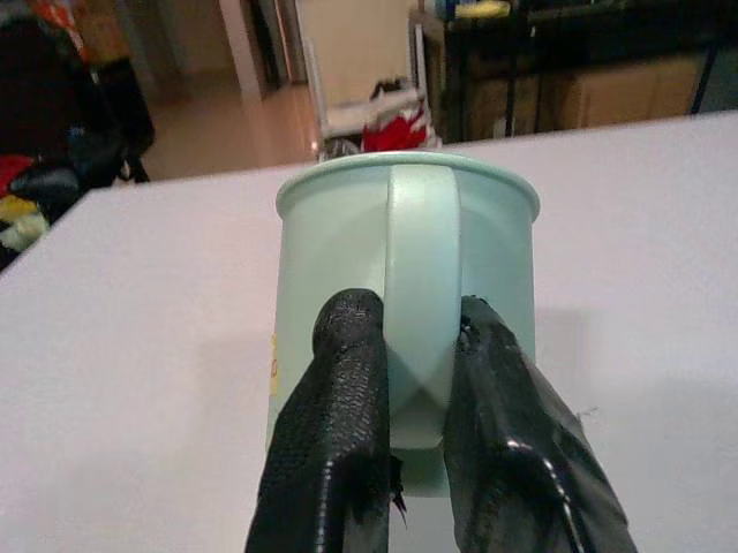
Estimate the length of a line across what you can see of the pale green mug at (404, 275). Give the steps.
Physical size ~ 6.2 cm
Edge pixels: (399, 447), (409, 153)
Size in the image = sqrt((409 - 399)**2 + (447 - 153)**2) = 294 px
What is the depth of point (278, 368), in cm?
12.5
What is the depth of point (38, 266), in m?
0.408
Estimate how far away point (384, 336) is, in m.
0.081
